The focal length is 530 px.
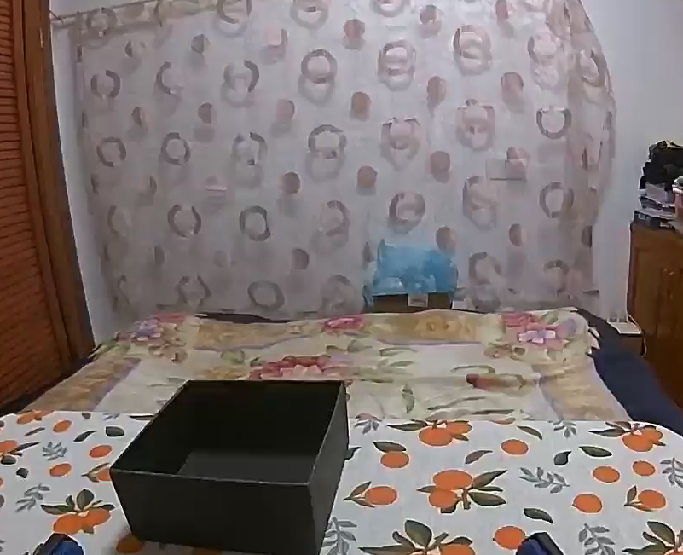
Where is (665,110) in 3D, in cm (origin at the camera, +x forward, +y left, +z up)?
(193.2, -141.7, 81.8)

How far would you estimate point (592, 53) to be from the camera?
1920 millimetres

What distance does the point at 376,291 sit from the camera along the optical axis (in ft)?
7.041

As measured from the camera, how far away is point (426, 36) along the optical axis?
201.1 centimetres

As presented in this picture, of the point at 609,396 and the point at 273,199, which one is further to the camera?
the point at 273,199

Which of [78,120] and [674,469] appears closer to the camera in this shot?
[674,469]

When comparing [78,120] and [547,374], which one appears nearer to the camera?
[547,374]

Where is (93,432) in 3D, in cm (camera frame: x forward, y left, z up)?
(43.2, 23.0, -13.6)

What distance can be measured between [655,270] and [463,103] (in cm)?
102.0

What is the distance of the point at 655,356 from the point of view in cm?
186.5

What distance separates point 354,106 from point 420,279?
762 mm

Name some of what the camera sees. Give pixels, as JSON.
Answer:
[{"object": "open black box", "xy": [240, 467]}]

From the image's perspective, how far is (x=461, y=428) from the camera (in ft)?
1.322

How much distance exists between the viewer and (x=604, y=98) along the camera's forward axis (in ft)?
6.406

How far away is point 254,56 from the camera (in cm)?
208.5

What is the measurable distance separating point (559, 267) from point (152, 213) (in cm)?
178.2

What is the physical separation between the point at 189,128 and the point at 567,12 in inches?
66.53

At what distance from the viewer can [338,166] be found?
2171mm
